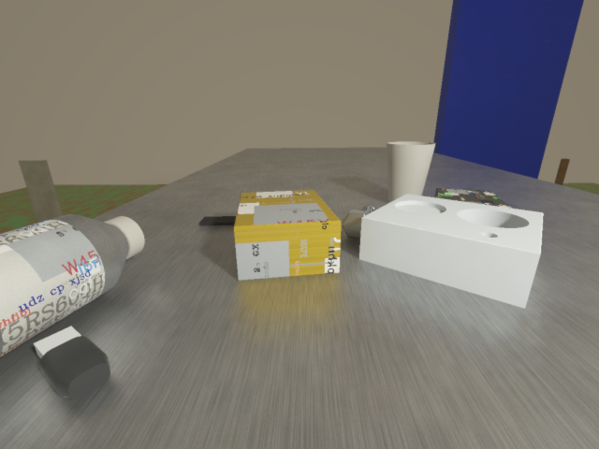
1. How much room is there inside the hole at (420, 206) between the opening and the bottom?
0.4 cm
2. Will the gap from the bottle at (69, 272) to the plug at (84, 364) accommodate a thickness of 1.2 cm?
nope
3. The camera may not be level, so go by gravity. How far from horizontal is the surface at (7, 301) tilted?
76 degrees
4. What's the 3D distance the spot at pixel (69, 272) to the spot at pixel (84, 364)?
5.5 cm
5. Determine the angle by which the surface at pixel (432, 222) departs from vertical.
90 degrees
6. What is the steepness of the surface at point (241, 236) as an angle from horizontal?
90 degrees
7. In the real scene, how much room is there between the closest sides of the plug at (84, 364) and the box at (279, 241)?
8.8 cm
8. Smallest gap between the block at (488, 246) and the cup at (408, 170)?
7.1 cm
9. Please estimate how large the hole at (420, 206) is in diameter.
4.1 cm
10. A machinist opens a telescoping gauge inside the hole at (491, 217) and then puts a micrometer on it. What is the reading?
4.6 cm
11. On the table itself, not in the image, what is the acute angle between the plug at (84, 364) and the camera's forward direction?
55 degrees
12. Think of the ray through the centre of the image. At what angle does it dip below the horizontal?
19 degrees
